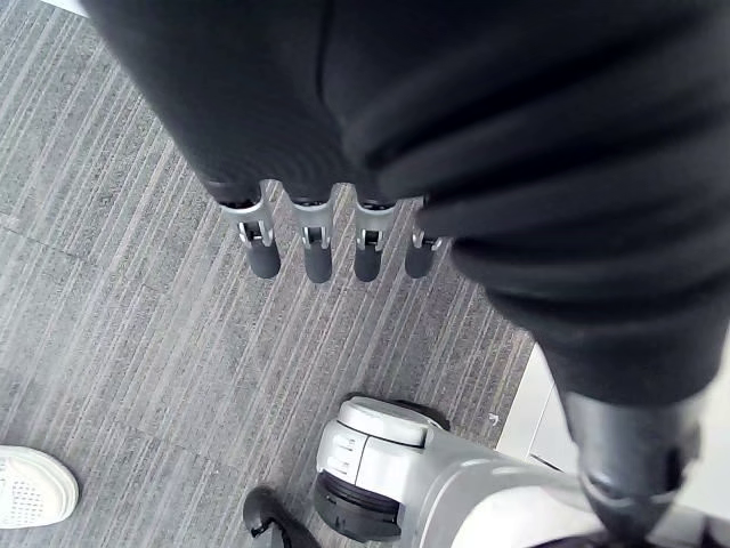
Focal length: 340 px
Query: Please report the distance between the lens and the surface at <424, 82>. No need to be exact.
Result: 6 centimeters.
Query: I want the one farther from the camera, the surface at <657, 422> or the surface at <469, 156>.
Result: The surface at <657, 422>.
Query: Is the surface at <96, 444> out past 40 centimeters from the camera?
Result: Yes.
